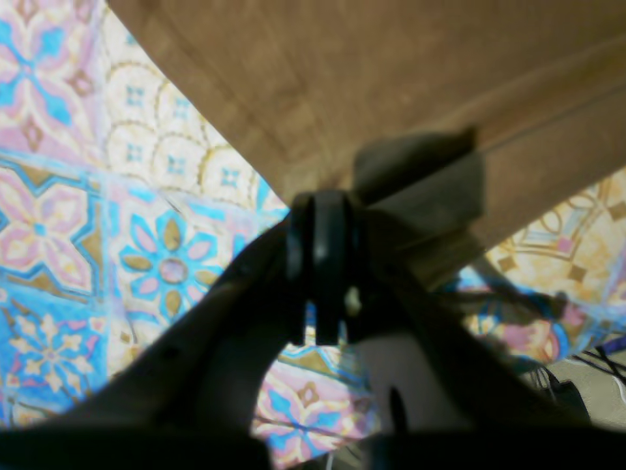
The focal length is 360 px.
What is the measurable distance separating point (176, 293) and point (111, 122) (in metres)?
0.104

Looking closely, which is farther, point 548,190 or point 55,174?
point 55,174

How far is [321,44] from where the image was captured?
0.166 m

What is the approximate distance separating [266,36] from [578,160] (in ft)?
0.500

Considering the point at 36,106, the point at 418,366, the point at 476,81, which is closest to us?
the point at 418,366

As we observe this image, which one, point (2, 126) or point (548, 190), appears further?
point (2, 126)

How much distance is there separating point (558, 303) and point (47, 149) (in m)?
0.296

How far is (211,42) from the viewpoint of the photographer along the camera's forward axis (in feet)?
0.572

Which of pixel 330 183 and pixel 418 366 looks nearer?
pixel 418 366

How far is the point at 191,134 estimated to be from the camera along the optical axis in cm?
19.1

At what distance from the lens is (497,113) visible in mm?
153

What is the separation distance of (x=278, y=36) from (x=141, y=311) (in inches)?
7.12

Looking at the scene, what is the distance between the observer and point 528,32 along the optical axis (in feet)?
0.469

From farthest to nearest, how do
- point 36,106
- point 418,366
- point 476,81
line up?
point 36,106
point 476,81
point 418,366

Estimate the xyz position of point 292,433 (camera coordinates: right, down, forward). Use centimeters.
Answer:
(-1.4, 13.3, 23.7)

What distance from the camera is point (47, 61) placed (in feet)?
0.641

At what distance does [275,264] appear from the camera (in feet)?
0.293

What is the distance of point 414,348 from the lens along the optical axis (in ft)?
0.215

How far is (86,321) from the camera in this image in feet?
0.793

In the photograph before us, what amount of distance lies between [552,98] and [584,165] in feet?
0.108

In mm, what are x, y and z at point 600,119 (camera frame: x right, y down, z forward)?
(122, -49, 144)

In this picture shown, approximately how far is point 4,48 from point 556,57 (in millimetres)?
276

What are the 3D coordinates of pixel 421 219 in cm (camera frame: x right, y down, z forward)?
(5.1, -0.7, 16.5)
